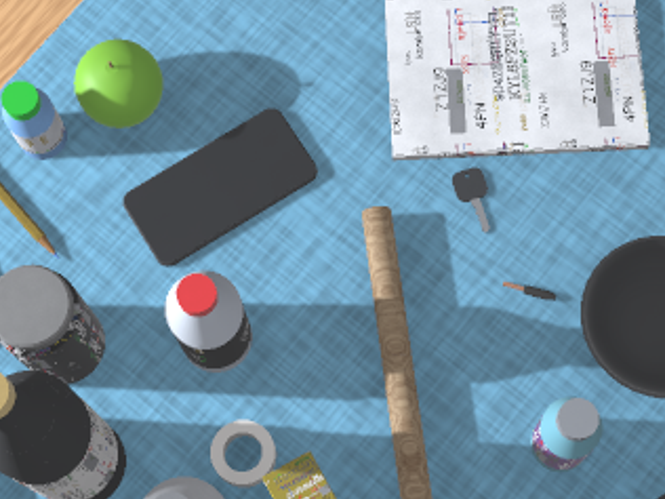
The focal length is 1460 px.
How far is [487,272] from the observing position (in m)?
1.23

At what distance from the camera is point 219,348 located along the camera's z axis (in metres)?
1.13

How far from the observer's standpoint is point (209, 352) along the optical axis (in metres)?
1.14

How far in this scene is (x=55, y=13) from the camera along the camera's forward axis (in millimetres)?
2103

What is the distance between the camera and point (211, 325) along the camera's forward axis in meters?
1.10

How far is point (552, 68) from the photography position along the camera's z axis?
49.80 inches

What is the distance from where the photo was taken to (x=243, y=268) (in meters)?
1.23
